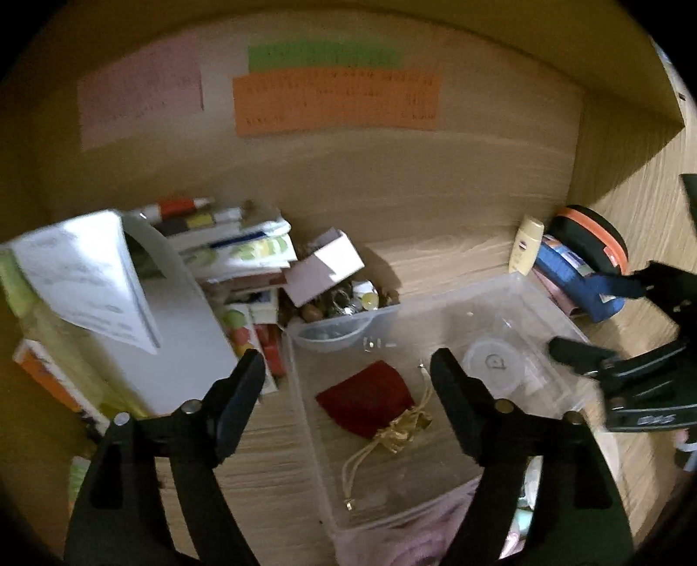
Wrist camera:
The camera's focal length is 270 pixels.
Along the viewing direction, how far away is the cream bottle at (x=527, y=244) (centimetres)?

33.7 centimetres.

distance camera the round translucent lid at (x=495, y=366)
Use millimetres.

216 millimetres.

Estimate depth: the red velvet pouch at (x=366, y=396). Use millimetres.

226 millimetres.

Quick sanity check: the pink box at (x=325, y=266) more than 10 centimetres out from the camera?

Yes.

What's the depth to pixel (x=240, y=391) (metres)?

0.086 metres.

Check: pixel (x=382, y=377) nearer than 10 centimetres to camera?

No.

